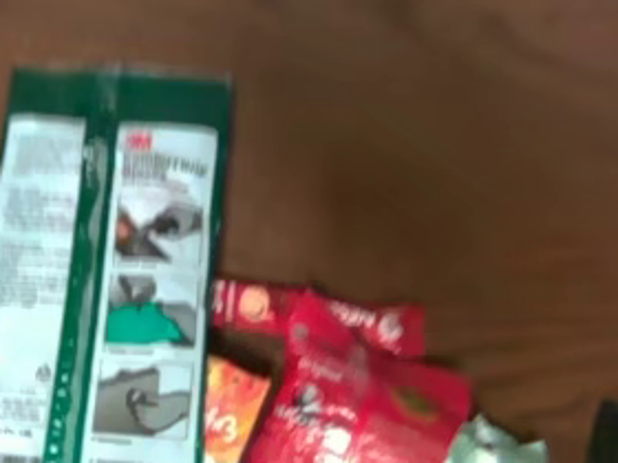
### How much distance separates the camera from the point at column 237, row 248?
approximately 0.44 metres

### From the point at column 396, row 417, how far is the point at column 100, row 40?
approximately 0.30 metres

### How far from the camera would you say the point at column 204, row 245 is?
approximately 0.41 metres

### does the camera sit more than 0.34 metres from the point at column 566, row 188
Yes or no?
yes

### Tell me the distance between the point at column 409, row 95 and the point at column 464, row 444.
approximately 0.23 metres

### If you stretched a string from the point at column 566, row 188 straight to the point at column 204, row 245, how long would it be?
approximately 0.26 metres

